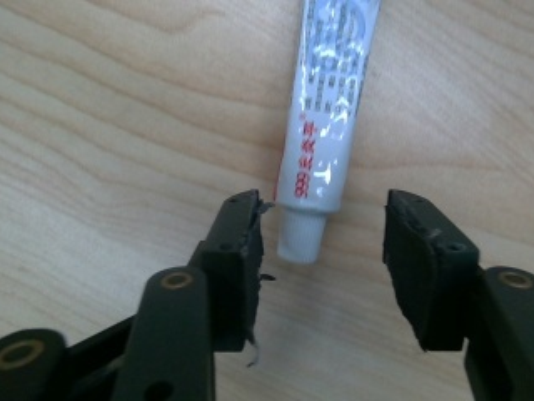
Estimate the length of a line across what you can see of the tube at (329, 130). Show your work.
Actual size ≈ 2.0 cm
Edges: (287, 124), (353, 134)
Size in the image = √((353 - 287)² + (134 - 124)²) = 67 px
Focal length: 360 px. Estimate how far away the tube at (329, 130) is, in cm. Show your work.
Depth = focal length × actual size / size in the image = 360 × 2.0 / 67 = 10.7 cm
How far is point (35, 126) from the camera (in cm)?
11.9
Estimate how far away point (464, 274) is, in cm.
7.3
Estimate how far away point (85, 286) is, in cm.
13.3
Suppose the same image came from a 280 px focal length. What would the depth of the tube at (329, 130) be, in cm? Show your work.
Depth = focal length × actual size / size in the image = 280 × 2.0 / 67 = 8.4 cm
